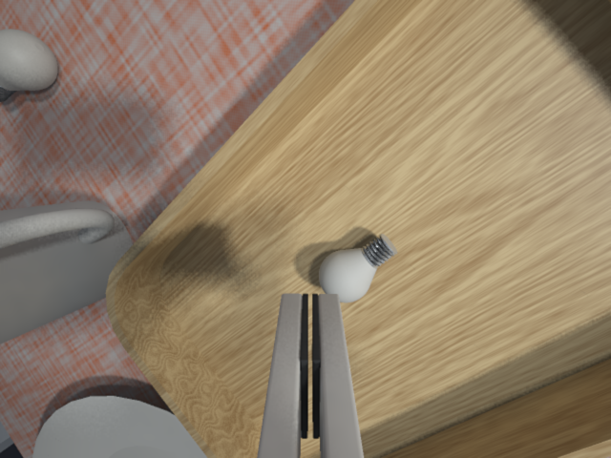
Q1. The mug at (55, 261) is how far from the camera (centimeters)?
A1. 16.7 centimeters

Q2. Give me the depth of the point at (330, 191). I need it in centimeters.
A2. 16.3 centimeters

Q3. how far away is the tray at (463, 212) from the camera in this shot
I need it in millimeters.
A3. 146 millimeters

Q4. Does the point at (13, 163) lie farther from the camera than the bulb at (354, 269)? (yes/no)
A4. yes

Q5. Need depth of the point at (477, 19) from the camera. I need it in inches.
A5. 5.1 inches

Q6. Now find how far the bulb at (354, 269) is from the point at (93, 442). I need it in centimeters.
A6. 26.4 centimeters

